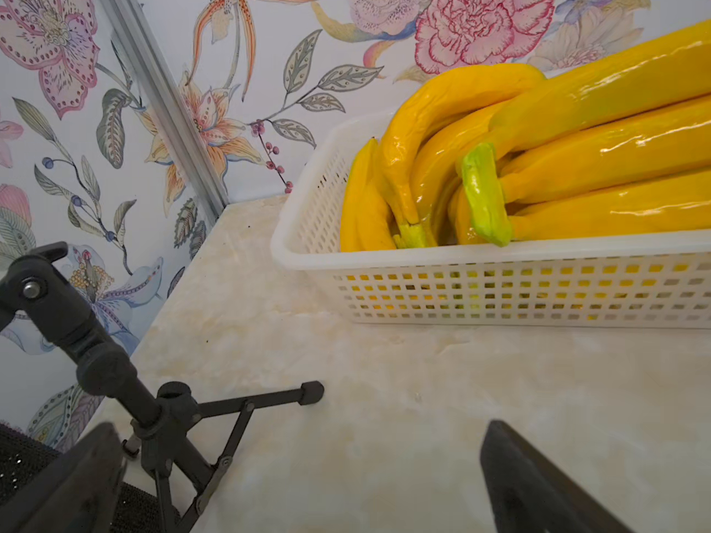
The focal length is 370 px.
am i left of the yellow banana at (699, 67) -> yes
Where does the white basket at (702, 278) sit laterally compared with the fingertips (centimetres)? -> 21.8cm right
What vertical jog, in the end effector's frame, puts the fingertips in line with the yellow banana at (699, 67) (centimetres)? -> 7.4cm up
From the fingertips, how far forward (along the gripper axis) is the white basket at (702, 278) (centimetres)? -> about 10.7cm
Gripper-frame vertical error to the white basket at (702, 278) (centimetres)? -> 2.3cm down
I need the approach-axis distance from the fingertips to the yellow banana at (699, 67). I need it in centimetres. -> about 14.1cm
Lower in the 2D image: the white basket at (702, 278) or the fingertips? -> the fingertips
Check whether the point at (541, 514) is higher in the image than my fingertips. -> no
